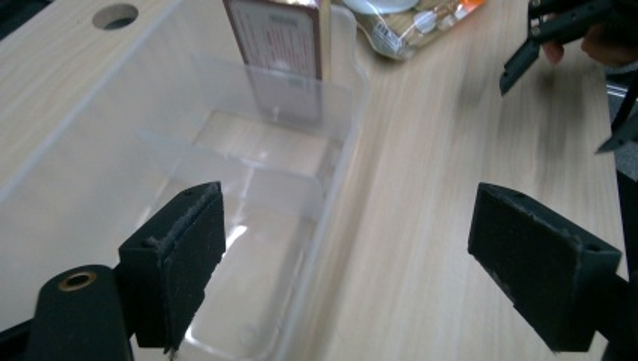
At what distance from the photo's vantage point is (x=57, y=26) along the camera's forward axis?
359 mm

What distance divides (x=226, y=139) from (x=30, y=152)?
16.4cm

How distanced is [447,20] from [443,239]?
0.765ft

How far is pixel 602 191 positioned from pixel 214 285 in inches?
12.04

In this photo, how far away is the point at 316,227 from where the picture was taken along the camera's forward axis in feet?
0.79

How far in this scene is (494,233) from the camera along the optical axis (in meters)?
0.09

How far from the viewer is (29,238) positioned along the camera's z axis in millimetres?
166

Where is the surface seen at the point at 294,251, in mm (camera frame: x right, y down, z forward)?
(-18, 50, 232)

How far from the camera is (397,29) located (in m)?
0.32

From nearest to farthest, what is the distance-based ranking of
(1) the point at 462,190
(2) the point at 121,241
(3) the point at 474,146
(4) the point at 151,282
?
(4) the point at 151,282, (2) the point at 121,241, (1) the point at 462,190, (3) the point at 474,146

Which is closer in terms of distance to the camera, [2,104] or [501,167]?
[501,167]

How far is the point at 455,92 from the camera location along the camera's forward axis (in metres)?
0.31

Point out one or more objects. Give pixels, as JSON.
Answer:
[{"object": "clear bin", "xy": [249, 226]}]

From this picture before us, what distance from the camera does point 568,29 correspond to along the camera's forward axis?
0.24 metres

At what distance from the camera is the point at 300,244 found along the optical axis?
0.23m

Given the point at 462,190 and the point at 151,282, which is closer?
the point at 151,282

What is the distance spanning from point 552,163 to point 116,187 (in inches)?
13.20

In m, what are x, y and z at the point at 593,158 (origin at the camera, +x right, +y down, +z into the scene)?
(0.233, -0.019, 0.275)
